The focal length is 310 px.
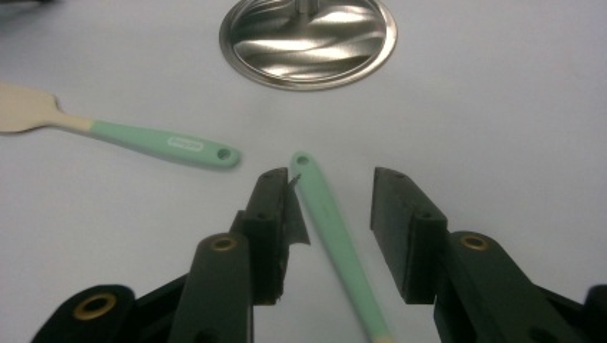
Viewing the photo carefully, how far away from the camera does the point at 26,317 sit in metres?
0.156

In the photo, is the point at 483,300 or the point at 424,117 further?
the point at 424,117

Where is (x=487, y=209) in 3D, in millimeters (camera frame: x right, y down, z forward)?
(105, 22, 176)

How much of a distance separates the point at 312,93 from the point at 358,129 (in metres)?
0.046

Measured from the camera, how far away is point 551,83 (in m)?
0.226

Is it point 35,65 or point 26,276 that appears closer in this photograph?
point 26,276

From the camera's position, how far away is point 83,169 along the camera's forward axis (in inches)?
7.89

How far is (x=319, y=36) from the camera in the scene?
250 mm

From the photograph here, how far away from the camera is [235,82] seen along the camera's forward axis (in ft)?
0.779

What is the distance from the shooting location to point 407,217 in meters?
0.076

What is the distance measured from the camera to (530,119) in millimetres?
210

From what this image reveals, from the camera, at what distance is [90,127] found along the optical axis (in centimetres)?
21.5

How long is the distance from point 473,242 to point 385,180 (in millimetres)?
31

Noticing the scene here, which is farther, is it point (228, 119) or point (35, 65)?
point (35, 65)

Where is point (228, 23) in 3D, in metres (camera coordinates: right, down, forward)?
(-0.064, -0.128, 0.267)

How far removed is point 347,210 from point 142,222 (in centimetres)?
11.9

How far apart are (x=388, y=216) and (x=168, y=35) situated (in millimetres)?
265
